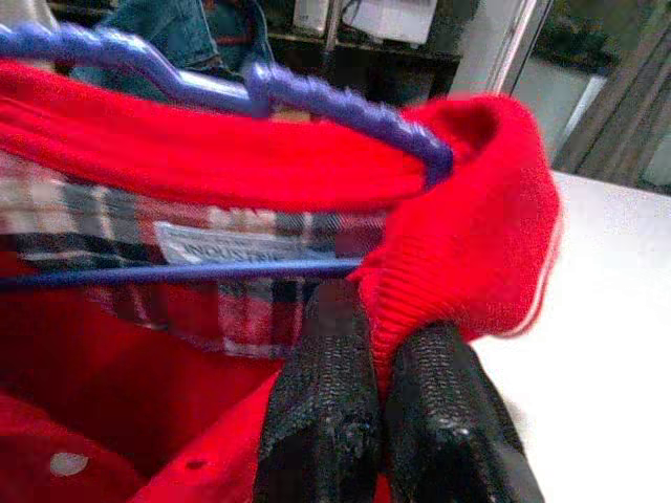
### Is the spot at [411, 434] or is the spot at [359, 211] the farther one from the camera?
spot at [359, 211]

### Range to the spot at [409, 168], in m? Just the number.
0.114

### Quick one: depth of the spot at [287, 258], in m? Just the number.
0.141

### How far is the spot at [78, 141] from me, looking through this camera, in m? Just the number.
0.128

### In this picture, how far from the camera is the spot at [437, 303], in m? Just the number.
0.071

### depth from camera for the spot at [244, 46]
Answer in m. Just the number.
0.765

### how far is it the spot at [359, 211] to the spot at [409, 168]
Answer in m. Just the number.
0.019

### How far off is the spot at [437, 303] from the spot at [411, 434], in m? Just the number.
0.021

